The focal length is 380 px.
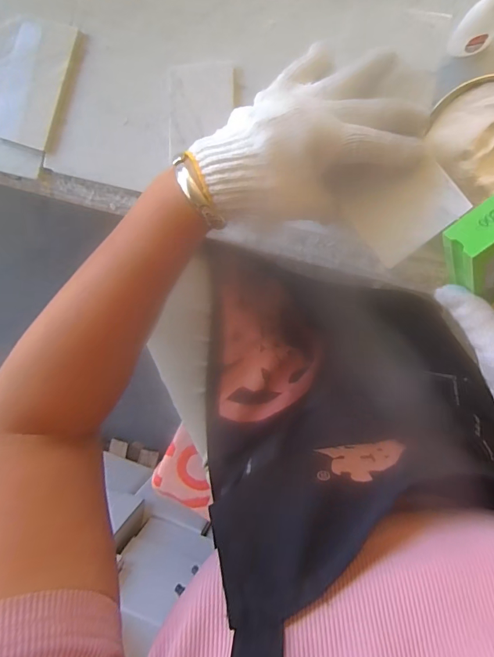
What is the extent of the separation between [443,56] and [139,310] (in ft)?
1.289

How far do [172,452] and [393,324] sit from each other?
0.424m

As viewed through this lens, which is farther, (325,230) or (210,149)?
(325,230)

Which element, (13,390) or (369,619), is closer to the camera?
(369,619)

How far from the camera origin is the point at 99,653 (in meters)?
0.233

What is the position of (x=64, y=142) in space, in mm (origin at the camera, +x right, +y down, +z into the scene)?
(-223, -244, 473)

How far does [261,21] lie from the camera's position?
38.3 cm

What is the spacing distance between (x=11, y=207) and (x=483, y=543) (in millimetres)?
1850

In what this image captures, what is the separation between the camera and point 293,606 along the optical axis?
9.08 inches

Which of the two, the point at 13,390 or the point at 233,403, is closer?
the point at 13,390

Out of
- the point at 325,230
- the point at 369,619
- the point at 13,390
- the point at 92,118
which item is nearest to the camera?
the point at 369,619

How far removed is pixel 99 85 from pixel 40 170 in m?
0.134

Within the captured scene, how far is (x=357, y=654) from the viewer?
0.688 feet

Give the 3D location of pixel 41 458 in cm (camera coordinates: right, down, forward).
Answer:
(-12.1, 7.1, 26.9)

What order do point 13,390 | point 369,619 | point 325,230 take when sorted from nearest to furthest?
point 369,619, point 13,390, point 325,230

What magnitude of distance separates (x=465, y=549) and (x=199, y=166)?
279 mm

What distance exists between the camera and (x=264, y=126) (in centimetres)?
22.6

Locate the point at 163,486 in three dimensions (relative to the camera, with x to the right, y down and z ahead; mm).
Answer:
(-128, 241, 715)

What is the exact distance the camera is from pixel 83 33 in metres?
0.433

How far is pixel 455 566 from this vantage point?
0.229 metres

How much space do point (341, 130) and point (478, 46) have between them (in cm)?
24.8

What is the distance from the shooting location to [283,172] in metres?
0.239

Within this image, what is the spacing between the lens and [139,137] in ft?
1.462
